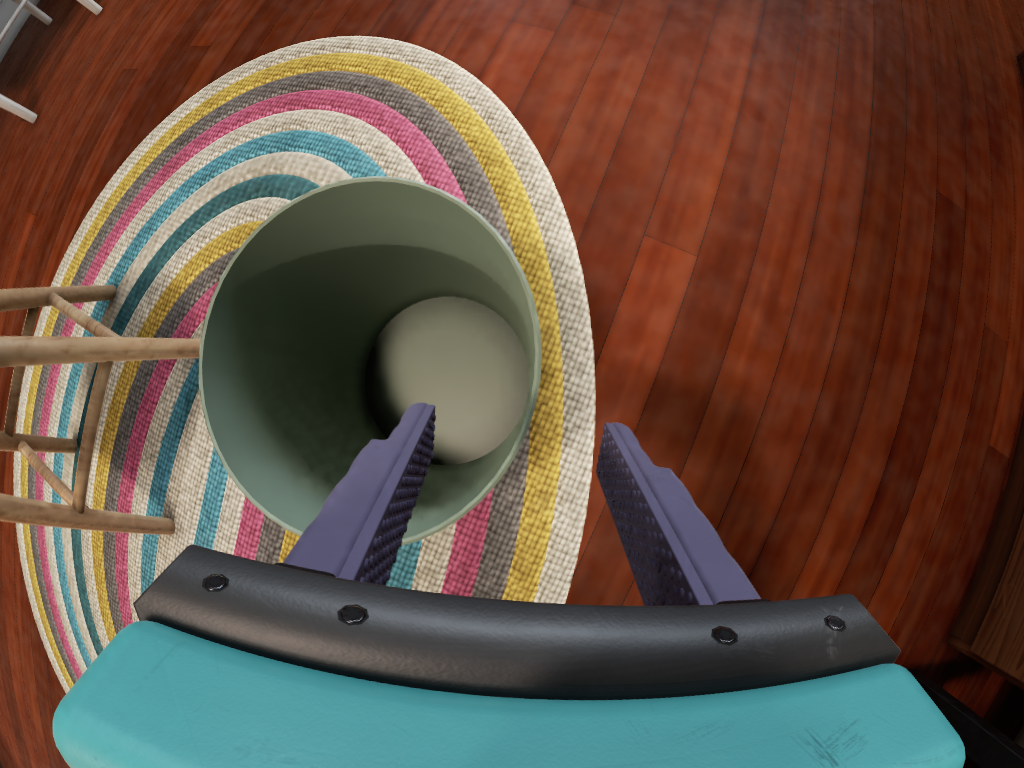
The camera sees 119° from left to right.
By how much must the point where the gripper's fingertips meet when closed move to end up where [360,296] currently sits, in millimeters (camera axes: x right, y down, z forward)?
(-168, -119, 308)

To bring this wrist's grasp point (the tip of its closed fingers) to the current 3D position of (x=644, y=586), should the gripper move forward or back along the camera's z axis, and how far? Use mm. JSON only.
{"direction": "back", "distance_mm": 82}

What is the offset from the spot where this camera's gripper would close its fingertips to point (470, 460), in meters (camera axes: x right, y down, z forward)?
(-0.054, 0.071, 0.393)

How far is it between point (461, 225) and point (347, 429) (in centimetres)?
28.9

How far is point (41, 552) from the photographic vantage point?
68.0 cm

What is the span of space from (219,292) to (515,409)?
36.9 centimetres

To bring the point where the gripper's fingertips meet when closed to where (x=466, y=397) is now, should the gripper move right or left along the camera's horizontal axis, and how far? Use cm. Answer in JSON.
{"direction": "left", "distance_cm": 5.9}

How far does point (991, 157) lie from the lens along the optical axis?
0.545 m

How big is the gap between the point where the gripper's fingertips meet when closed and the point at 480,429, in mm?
397

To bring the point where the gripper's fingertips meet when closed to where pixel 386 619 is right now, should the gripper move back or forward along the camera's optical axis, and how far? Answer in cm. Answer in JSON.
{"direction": "back", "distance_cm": 14.1}

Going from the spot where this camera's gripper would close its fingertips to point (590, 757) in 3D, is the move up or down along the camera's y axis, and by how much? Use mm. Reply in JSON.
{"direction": "down", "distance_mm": 19}

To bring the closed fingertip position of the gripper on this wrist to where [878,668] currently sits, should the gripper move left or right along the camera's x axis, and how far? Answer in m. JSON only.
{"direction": "right", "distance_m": 0.058}

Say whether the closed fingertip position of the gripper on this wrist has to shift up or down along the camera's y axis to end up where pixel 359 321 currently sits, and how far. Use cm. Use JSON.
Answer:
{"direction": "up", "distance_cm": 9.7}

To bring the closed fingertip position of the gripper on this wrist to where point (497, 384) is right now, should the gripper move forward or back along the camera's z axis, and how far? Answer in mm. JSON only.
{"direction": "forward", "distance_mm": 394}

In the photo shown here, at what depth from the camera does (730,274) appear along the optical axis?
589 mm

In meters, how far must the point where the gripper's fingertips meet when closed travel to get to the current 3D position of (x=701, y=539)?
0.103

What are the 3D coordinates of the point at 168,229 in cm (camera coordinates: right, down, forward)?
(-58.7, -26.4, 66.8)

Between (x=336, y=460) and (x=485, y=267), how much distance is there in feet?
0.777

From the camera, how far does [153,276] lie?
66.8cm

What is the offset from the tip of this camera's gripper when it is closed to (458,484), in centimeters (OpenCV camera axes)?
(-5.2, 7.0, 24.3)
